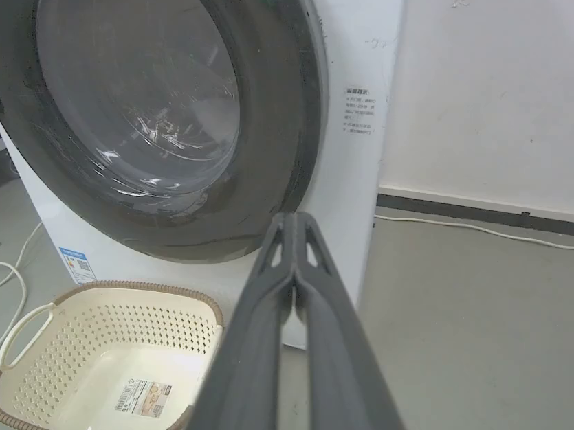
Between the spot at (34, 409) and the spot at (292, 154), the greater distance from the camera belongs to the spot at (34, 409).
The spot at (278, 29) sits 27.7 cm from the camera.
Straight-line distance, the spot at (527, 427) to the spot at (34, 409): 77.1 cm.
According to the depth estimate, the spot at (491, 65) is 72.6 cm from the camera.
